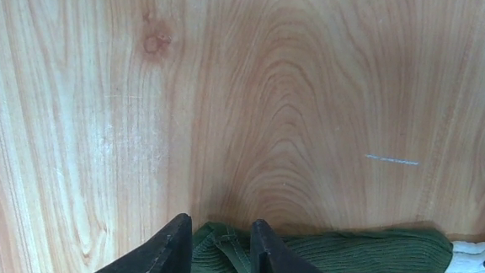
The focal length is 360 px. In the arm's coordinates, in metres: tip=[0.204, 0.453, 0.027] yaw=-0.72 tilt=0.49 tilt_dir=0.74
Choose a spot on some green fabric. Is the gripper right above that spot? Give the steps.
Green fabric: at (393, 252)
Going straight down, the gripper lands at: (220, 212)
Offset right in the image ≈ 0.077 m
Offset up in the image ≈ -0.020 m
Image right, in the arm's axes = (cos(yaw), sin(yaw)) = (cos(-0.72), sin(-0.72)) = (0.752, -0.659)
Image up, in the arm's axes = (-sin(yaw), cos(yaw)) = (0.659, 0.752)
Move = offset right * image right + offset up * image up = 0.077 * (0.752, -0.659) + (-0.020) * (0.659, 0.752) = (0.045, -0.066) m
Goal = tip + move = (0.204, 0.453) + (0.045, -0.066) = (0.249, 0.387) m
Distance to move = sqrt(0.045^2 + (-0.066)^2) = 0.080 m
Lined up (within 0.02 m)? 0.080 >= 0.02, so no
